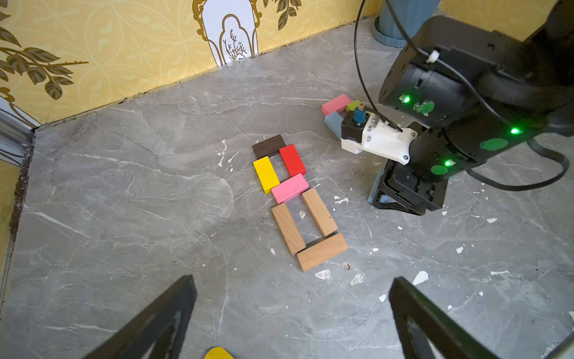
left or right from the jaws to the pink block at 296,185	Right
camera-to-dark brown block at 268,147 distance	38.3 centimeters
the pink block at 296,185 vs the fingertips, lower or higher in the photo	Higher
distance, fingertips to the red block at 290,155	28.8 centimeters
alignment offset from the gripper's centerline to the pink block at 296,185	Right 1.3 centimeters / down 8.3 centimeters
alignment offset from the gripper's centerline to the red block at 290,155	Right 0.3 centimeters / down 5.2 centimeters
